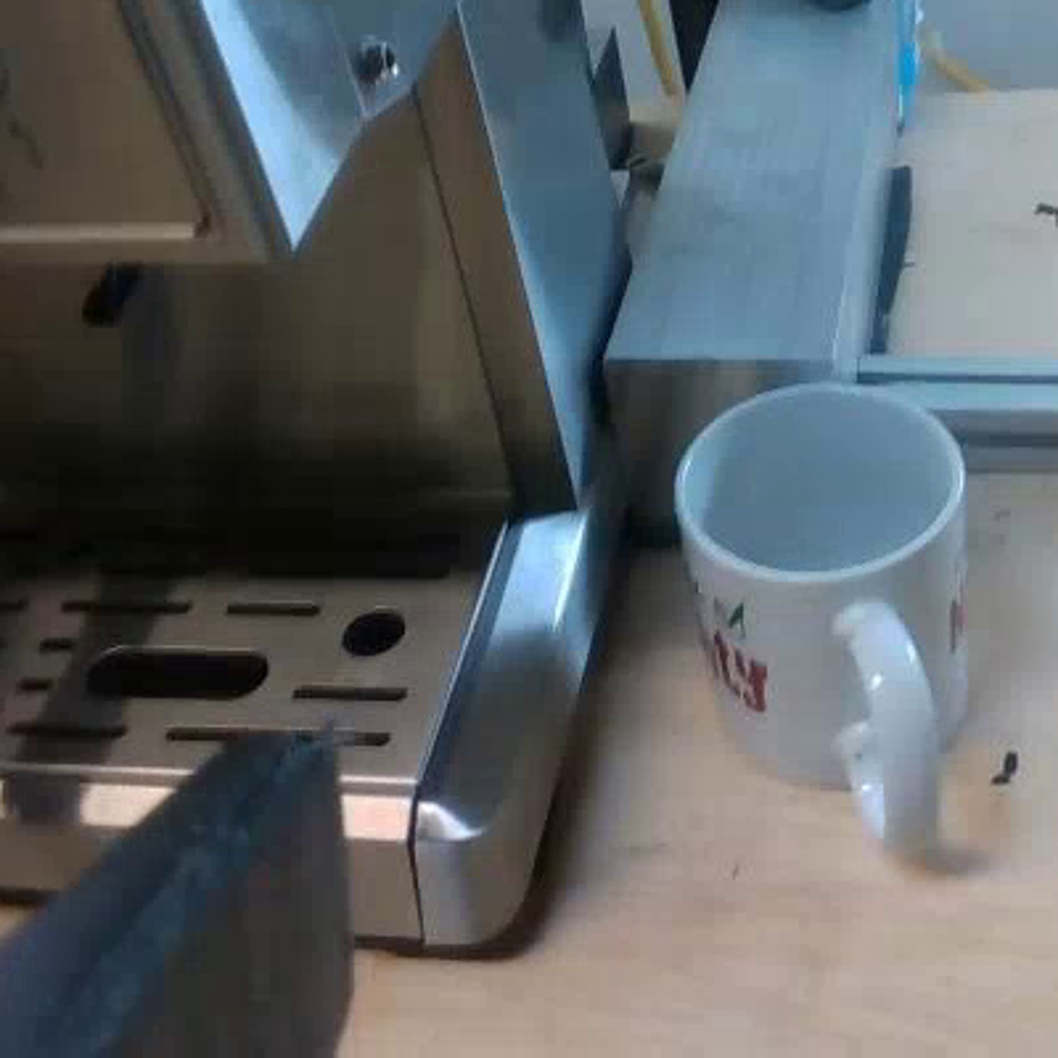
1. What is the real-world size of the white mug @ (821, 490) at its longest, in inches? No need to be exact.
5 inches
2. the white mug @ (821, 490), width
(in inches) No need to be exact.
3 inches
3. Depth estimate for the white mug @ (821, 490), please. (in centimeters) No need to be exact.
50 centimeters
